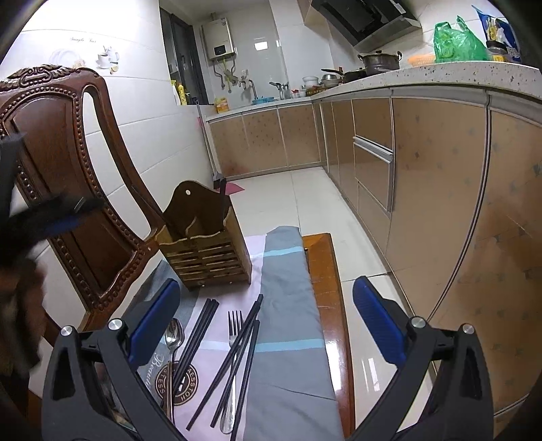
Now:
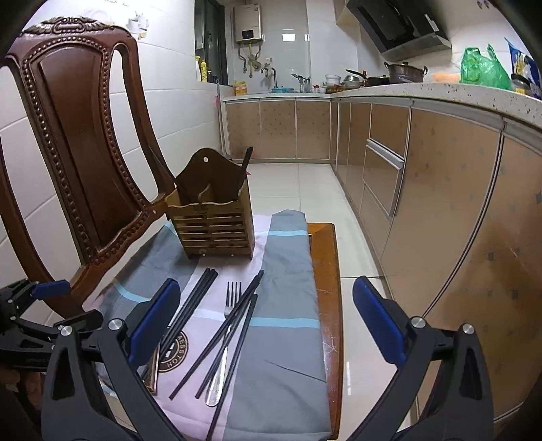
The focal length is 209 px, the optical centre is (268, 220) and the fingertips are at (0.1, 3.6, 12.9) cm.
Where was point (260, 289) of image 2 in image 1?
[261, 314]
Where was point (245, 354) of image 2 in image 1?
[254, 381]
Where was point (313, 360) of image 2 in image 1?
[321, 380]
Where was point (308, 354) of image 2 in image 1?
[315, 375]
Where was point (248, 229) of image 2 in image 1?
[241, 255]
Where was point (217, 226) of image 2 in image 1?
[210, 257]
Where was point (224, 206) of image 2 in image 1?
[212, 238]
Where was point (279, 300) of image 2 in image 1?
[282, 323]
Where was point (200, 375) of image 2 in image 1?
[213, 405]
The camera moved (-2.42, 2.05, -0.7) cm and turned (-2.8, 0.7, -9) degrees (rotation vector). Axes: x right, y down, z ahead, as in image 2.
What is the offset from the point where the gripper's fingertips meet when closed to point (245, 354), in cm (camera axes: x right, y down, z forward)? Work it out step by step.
Match in image 1: (254, 381)
Lens distortion: too large to triangulate
Depth by eye ≈ 22.7 cm
Right of the camera ≈ -2.9 cm
Down from the camera ≈ 17.2 cm
Offset = (right, down, depth) - fingertips = (-2.9, 17.2, 22.7) - (0.1, 3.6, 12.9) = (-3.0, 13.6, 9.8) cm
Between the fingers? no
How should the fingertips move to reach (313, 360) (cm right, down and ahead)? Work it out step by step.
Match in image 1: (321, 380)
Lens distortion: too large to triangulate
Depth by eye ≈ 20.7 cm
Right of the camera ≈ 5.4 cm
Down from the camera ≈ 17.0 cm
Offset = (right, down, depth) - fingertips = (5.4, 17.0, 20.7) - (0.1, 3.6, 12.9) = (5.3, 13.4, 7.8) cm
Between the fingers? no
